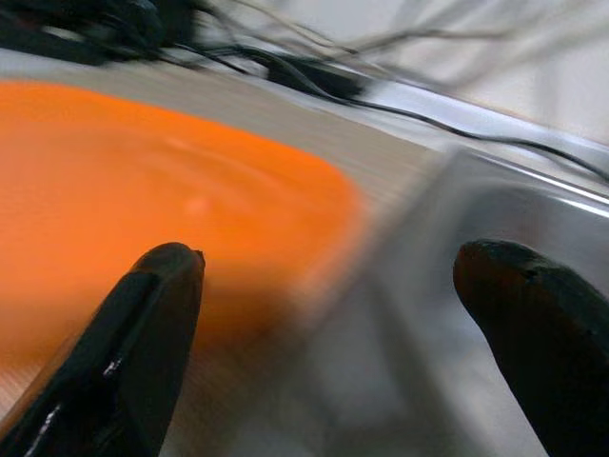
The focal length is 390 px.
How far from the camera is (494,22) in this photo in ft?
1.376

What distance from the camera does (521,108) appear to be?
0.439 meters

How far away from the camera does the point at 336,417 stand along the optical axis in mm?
109

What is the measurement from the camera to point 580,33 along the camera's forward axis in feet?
1.279

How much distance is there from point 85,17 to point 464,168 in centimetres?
42.1

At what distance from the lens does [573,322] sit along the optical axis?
0.063 m

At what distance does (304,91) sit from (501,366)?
0.455 m

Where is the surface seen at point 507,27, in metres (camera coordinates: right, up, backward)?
(0.228, 0.213, -0.416)

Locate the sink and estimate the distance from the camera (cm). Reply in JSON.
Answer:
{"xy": [495, 208], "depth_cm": 35.5}

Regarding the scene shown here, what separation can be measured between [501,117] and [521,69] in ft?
0.176

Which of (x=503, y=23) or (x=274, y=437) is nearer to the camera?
(x=274, y=437)

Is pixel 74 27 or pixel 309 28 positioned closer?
pixel 74 27

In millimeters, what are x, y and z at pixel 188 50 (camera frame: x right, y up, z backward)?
(-140, 214, -479)

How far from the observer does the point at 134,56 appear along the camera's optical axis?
1.474 feet

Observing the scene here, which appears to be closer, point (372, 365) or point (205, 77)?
point (372, 365)

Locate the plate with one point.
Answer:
[144,208]

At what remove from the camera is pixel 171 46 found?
482 millimetres

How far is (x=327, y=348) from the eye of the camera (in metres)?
0.129
